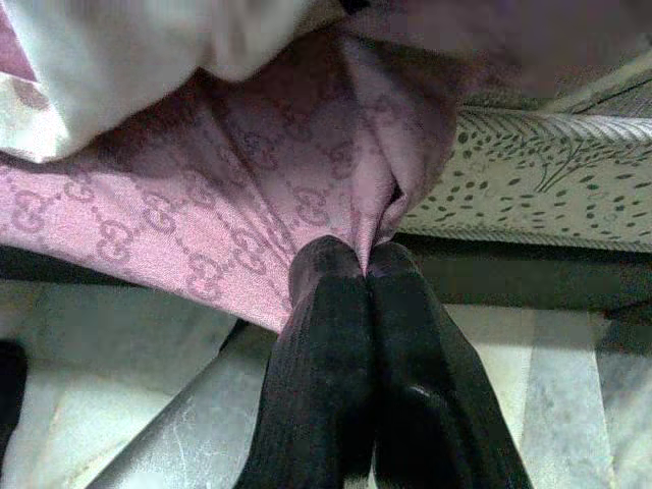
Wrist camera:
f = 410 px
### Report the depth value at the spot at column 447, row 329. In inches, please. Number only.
2.5

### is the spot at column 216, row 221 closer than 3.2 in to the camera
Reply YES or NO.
NO

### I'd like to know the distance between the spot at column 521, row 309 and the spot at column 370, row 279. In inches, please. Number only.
23.3

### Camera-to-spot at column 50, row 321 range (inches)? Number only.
21.2

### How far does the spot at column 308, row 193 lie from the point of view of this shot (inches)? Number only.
4.7

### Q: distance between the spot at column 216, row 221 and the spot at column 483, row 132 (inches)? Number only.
6.7

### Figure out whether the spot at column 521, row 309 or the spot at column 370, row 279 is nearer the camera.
spot at column 370, row 279

